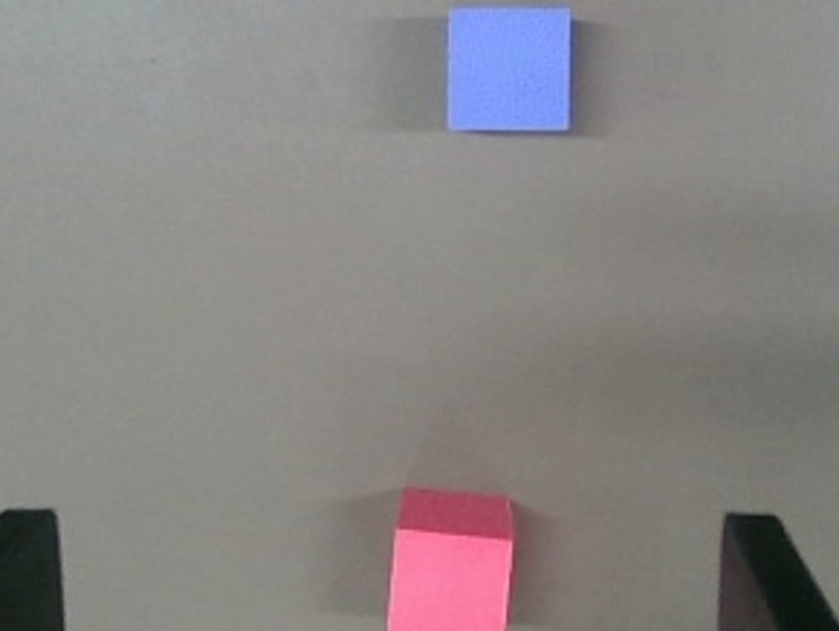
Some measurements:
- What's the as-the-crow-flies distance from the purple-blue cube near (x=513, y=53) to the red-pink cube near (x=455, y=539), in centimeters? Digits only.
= 24.9
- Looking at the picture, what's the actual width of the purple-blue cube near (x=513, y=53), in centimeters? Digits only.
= 5.9
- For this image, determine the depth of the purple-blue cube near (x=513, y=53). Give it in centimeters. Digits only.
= 55.5
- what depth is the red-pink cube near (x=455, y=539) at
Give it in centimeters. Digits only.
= 57.2
